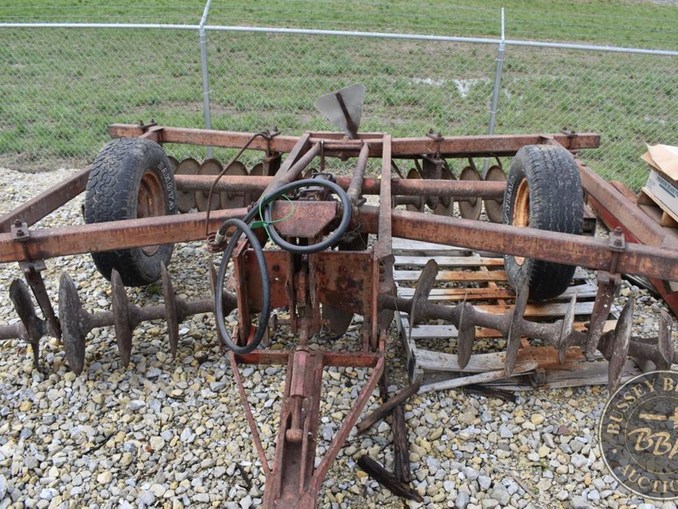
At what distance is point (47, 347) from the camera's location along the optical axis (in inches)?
154

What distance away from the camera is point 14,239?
315cm

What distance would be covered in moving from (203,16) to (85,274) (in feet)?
10.8

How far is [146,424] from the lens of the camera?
3316 millimetres

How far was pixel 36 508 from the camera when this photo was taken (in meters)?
2.84

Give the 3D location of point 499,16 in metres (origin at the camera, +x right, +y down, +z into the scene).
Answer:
(4.41, -6.54, 15.82)

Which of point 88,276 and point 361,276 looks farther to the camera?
point 88,276

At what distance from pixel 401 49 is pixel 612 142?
17.8 feet

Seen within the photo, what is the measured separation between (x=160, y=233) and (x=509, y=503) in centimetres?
235

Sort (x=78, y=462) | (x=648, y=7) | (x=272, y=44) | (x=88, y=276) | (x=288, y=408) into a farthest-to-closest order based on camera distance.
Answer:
1. (x=648, y=7)
2. (x=272, y=44)
3. (x=88, y=276)
4. (x=78, y=462)
5. (x=288, y=408)

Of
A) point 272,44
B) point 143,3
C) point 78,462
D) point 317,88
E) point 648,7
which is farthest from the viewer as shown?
point 648,7

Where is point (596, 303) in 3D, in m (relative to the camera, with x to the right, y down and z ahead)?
(1.37, 0.26, 3.04)

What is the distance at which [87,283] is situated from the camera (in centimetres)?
471

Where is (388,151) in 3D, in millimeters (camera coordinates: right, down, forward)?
(373, -776, 4370)

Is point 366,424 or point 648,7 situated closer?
point 366,424

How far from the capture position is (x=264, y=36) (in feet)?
40.7

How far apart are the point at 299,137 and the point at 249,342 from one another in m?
2.59

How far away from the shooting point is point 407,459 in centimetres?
305

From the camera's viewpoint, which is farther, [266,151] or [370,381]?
[266,151]

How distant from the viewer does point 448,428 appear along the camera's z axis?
10.8ft

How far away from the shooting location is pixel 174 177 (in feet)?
15.3

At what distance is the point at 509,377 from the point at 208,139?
3.32 meters

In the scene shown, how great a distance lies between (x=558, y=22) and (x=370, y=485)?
51.4 ft
